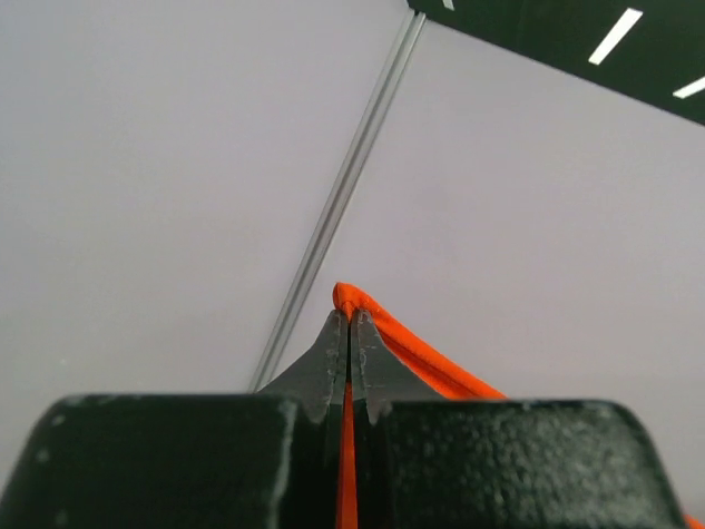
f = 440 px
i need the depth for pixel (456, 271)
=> Around 30.1 in.
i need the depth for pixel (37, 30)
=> Around 14.6 in.
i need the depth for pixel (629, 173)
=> Around 26.2 in.
